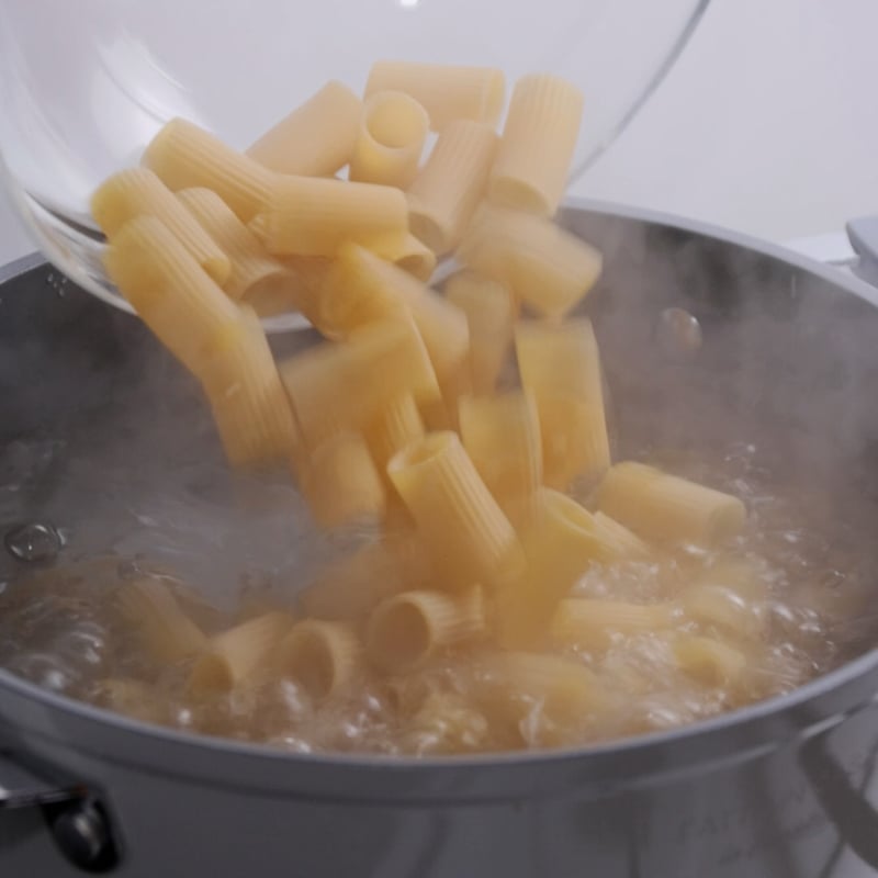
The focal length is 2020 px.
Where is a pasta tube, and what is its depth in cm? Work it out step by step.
Pixel: (329, 216)
Endpoints: (250, 223), (407, 213)
Size in the image = √((407 − 250)² + (223 − 213)²) = 157 px
True size ≈ 4.3 cm
Depth = focal length × true size / size in the image = 2020 × 4.3 / 157 = 55.3 cm
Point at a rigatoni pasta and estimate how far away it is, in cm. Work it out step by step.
Pixel: (537, 144)
Endpoints: (520, 209), (554, 76)
Size in the image = √((554 − 520)² + (209 − 76)²) = 137 px
True size ≈ 3.8 cm
Depth = focal length × true size / size in the image = 2020 × 3.8 / 137 = 56.0 cm
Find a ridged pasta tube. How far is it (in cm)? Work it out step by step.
Pixel: (453, 511)
Endpoints: (415, 442), (492, 580)
Size in the image = √((492 − 415)² + (580 − 442)²) = 158 px
True size ≈ 4.0 cm
Depth = focal length × true size / size in the image = 2020 × 4.0 / 158 = 51.1 cm
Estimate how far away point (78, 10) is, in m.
0.56
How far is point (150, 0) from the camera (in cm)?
56.3
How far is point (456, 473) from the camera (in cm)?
51.2
